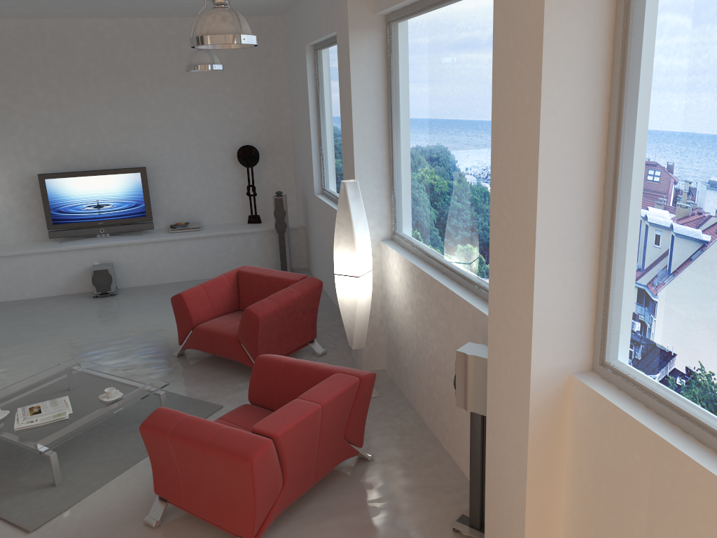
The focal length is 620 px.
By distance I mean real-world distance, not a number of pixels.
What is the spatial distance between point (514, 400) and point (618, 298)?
2.16ft

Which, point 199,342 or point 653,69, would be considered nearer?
point 653,69

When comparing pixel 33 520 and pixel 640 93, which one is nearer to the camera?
pixel 640 93

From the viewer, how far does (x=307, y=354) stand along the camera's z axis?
6.04m

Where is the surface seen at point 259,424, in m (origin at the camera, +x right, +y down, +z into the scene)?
(-0.53, 0.83, 3.34)

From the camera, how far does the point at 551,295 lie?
8.50 feet

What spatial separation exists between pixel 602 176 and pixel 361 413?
7.16 feet

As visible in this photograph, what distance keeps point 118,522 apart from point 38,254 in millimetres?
5398

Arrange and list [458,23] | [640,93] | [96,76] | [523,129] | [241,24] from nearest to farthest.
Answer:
[640,93]
[523,129]
[241,24]
[458,23]
[96,76]

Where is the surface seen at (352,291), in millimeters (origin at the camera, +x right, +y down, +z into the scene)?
(-47, 173, 4872)

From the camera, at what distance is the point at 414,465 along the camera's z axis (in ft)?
13.7

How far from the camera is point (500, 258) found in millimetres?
2814

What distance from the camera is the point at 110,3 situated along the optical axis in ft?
22.9

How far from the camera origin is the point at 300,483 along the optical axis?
11.8 feet

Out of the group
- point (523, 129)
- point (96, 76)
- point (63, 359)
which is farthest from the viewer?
point (96, 76)

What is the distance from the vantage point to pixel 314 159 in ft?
25.6

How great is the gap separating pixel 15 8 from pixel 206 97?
248cm

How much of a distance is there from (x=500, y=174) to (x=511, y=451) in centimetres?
129

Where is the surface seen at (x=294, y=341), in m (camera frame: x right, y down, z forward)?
(-0.60, 0.68, 5.79)

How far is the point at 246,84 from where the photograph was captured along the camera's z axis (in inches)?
346

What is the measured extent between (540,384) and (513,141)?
105 centimetres

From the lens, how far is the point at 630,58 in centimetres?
233

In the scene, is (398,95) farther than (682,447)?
Yes
